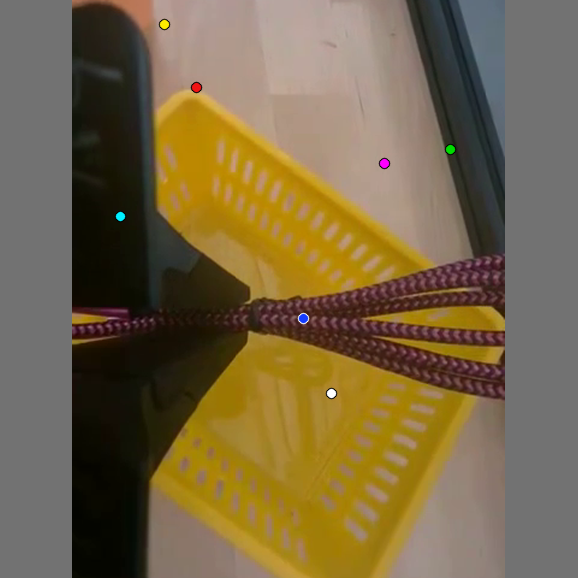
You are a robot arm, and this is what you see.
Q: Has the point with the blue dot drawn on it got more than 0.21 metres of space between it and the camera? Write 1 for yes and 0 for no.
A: 0
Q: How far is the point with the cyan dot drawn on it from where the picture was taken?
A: 0.035 metres
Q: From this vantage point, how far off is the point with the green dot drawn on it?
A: 0.240 metres
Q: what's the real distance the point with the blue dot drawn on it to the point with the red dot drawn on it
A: 0.182 metres
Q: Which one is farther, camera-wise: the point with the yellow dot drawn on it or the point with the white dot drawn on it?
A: the point with the yellow dot drawn on it
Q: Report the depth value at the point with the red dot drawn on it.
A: 0.219 metres
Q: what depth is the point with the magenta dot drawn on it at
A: 0.232 metres
